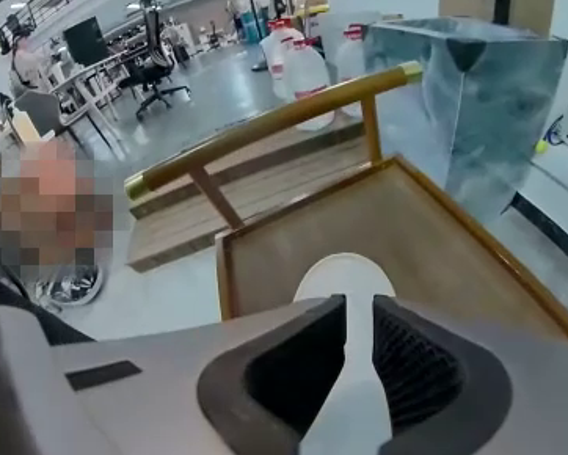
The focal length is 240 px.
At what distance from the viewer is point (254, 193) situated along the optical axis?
1.391 metres

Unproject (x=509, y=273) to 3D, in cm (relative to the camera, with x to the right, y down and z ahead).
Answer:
(22.4, 6.1, 17.5)

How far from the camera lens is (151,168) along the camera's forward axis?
0.280 meters

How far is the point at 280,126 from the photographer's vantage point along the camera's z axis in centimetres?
26.9

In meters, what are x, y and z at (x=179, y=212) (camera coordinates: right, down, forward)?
(-0.621, -0.075, 1.430)

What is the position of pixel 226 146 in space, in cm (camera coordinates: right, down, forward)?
(-7.1, -9.3, 27.5)

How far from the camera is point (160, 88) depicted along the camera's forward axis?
274.1cm

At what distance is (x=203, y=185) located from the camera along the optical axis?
302 mm

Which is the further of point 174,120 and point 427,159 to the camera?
point 174,120

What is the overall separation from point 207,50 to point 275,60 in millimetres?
4643

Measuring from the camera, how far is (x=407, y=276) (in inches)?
9.06

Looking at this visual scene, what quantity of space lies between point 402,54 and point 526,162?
699mm

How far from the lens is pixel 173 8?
3.838 metres

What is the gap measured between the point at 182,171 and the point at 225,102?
2.107 meters

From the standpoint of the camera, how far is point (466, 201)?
0.663m

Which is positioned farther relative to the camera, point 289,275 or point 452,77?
point 452,77

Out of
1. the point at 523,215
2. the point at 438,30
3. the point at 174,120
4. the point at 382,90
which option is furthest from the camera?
the point at 174,120

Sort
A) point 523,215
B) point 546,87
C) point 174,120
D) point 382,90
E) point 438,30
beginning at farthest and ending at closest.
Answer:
point 174,120
point 523,215
point 438,30
point 546,87
point 382,90

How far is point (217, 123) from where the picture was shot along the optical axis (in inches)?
69.80

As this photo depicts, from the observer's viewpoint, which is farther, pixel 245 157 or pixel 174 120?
pixel 174 120

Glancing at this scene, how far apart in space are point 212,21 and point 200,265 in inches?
222.64

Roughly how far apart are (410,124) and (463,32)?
1.628 ft

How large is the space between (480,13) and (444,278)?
105.1cm
